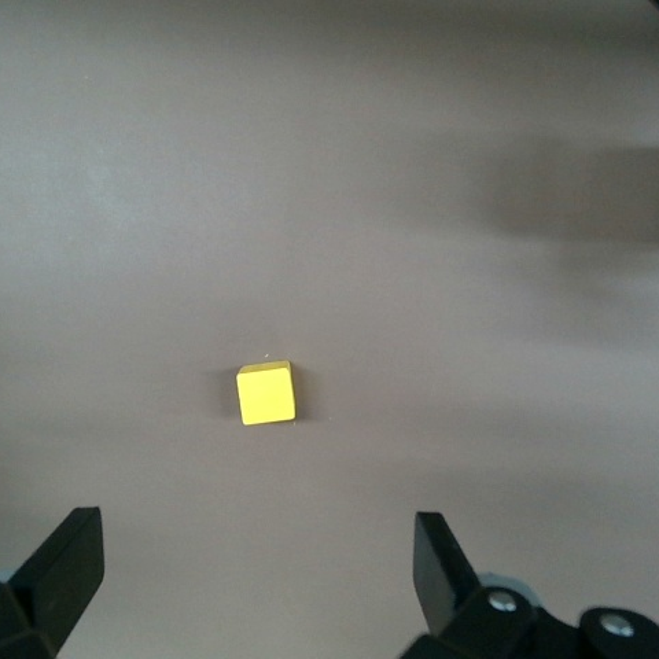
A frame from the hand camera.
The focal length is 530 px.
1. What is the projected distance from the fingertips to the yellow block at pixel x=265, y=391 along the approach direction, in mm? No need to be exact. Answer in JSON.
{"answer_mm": 333}
